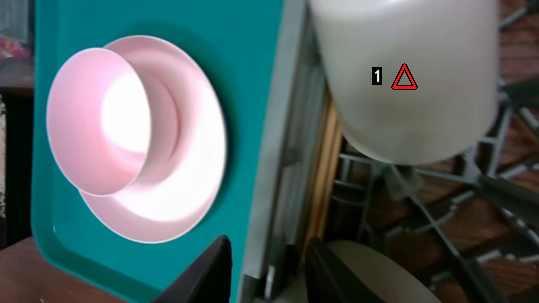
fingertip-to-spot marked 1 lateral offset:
0.05 metres to the right
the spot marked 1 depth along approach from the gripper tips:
0.03 metres
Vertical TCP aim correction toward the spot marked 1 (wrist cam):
up
